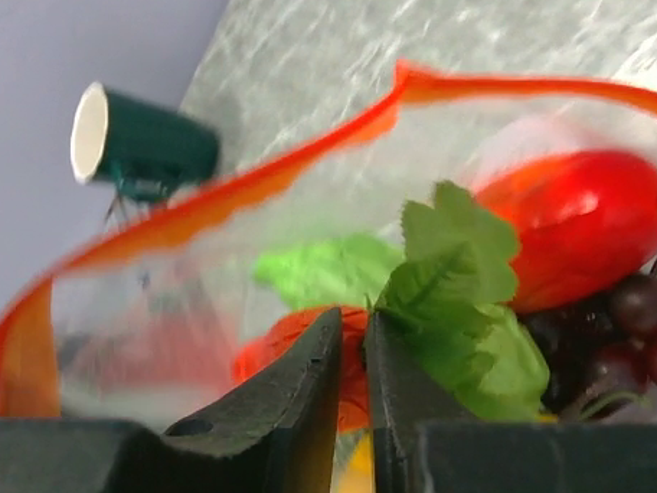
Depth to the surface at <139, 18>, please. Tell me briefly.
=> About 23.1 in from the camera.
Say the depth of the surface at <301, 74>. Tell me briefly.
=> It's about 18.7 in away.
Using depth, how far is the surface at <92, 176> from the surface at <428, 71>? Tell me briefly.
=> Around 11.9 in, point to point.
What depth does the camera see the surface at <428, 71> at? Tell me briefly.
=> Somewhere near 14.5 in.
How far do you reckon the surface at <95, 15> is from the surface at <139, 18>? Tell me briefly.
=> About 1.6 in.
Find which of the surface at <600, 43> and the surface at <95, 15> lies farther from the camera. Tell me briefly.
=> The surface at <95, 15> is the farther one.
Please compare the surface at <359, 54> and the surface at <92, 176> and say which is nearer to the camera. Tell me briefly.
=> That would be the surface at <359, 54>.
